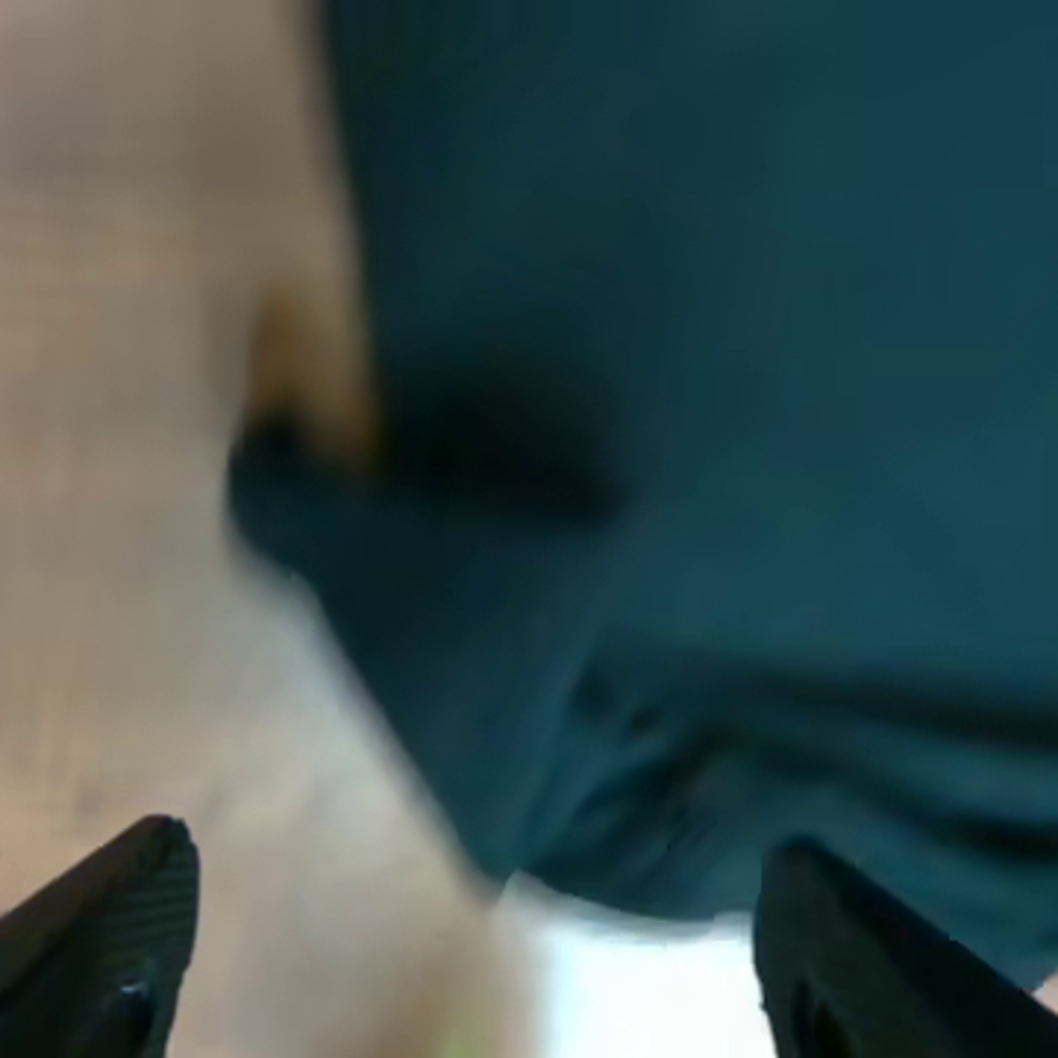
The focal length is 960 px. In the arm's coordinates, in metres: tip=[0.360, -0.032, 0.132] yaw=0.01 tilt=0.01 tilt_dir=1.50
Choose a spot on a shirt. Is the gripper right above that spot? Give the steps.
Shirt: at (865, 383)
Spot straight below the gripper: (478, 414)
Gap right in the image ≈ 0.088 m
Gap up in the image ≈ 0.008 m
Image right, in the arm's axes = (cos(yaw), sin(yaw)) = (cos(0.01), sin(0.01)) = (1.000, 0.010)
Image up, in the arm's axes = (-sin(yaw), cos(yaw)) = (-0.010, 1.000)
Move = gap right * image right + gap up * image up = 0.088 * (1.000, 0.010) + 0.008 * (-0.010, 1.000) = (0.088, 0.009) m
Target = tip + move = (0.360, -0.032) + (0.088, 0.009) = (0.448, -0.023) m
Length of the move = sqrt(0.088^2 + 0.009^2) = 0.088 m
Lined up (within 0.02 m)? 0.088 >= 0.02, so no
